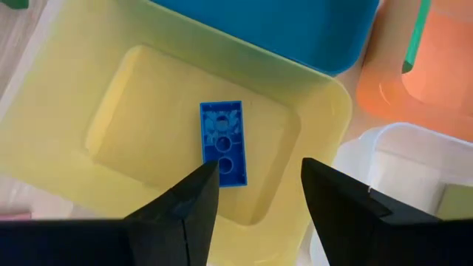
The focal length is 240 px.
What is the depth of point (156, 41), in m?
0.201
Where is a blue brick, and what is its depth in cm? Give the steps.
Location: (224, 142)
Opposite edges: (220, 102), (226, 187)
Apparent size = √((226 - 220)² + (187 - 102)²) = 85 px
Actual size ≈ 6.4 cm
Depth = focal length · actual size / apparent size = 240 · 6.4 / 85 = 18.1 cm
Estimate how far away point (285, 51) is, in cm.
21.0
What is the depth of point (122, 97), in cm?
20.4
